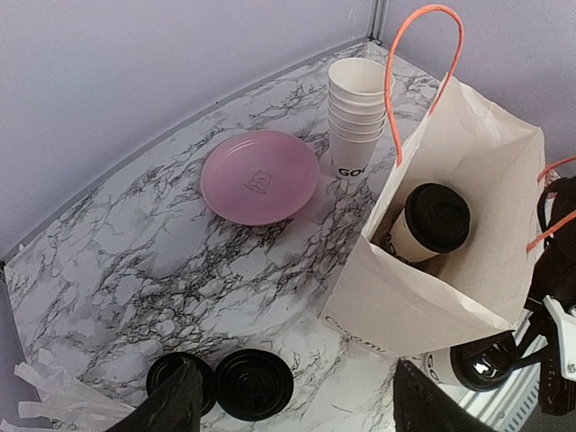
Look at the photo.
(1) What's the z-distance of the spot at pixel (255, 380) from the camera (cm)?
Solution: about 33.6 cm
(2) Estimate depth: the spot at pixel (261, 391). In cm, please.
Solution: about 32.6 cm
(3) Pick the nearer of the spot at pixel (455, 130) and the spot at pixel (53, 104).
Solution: the spot at pixel (455, 130)
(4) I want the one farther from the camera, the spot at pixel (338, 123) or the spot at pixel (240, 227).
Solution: the spot at pixel (240, 227)
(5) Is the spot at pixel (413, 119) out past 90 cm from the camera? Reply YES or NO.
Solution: NO
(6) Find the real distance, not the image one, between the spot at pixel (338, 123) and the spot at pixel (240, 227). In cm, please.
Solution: about 21.9 cm
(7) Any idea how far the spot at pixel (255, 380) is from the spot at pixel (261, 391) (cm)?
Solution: about 1.7 cm
